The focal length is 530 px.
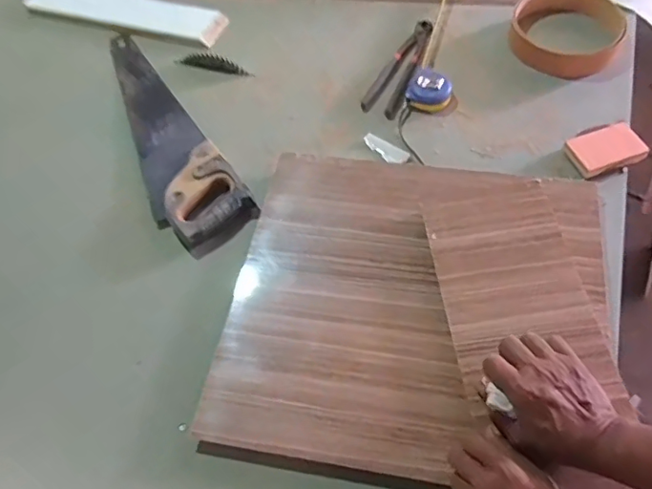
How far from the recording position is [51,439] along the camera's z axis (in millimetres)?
591

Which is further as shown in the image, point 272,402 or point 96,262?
point 96,262

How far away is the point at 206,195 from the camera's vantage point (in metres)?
0.76

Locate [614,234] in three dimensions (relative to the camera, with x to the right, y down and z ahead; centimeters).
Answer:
(38.1, -1.3, 68.7)

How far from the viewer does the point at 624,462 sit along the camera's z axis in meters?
0.43

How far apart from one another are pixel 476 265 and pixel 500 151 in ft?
0.74

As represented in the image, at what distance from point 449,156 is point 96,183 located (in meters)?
0.50

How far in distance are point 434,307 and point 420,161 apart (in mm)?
249

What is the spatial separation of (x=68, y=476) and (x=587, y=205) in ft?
2.29

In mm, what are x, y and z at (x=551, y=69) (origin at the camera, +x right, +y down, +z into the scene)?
(370, -288, 858)

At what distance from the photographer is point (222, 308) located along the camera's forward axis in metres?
0.71

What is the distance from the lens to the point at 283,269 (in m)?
0.69

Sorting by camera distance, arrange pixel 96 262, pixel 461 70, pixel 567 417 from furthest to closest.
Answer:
1. pixel 461 70
2. pixel 96 262
3. pixel 567 417

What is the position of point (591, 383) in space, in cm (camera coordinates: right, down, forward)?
(25.5, 13.3, 49.9)

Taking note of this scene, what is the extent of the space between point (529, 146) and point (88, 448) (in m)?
0.69

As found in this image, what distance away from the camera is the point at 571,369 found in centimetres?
50.2

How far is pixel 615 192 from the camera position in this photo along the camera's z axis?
2.365 feet

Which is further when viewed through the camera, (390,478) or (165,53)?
(165,53)

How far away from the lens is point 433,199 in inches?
27.53

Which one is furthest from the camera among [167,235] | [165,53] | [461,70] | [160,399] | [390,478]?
[165,53]

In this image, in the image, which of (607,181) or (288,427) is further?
(607,181)

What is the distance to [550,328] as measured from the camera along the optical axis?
0.59 metres

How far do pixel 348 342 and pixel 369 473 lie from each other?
0.480 ft
